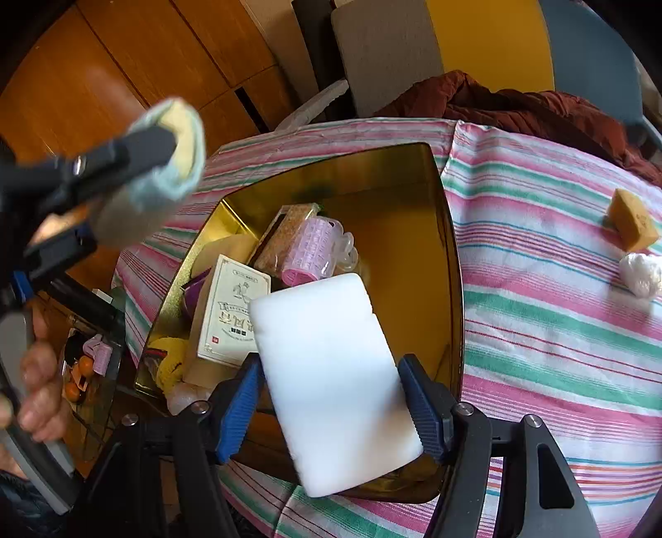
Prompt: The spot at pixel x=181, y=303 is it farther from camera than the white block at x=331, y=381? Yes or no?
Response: yes

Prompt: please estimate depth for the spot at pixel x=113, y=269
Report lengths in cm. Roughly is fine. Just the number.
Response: 65

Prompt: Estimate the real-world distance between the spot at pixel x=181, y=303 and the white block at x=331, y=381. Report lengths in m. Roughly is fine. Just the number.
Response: 0.23

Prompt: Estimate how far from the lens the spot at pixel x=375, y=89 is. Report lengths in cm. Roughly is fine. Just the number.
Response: 71

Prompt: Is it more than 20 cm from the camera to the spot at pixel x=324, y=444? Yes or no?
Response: no

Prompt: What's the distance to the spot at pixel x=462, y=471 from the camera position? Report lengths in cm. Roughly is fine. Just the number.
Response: 5

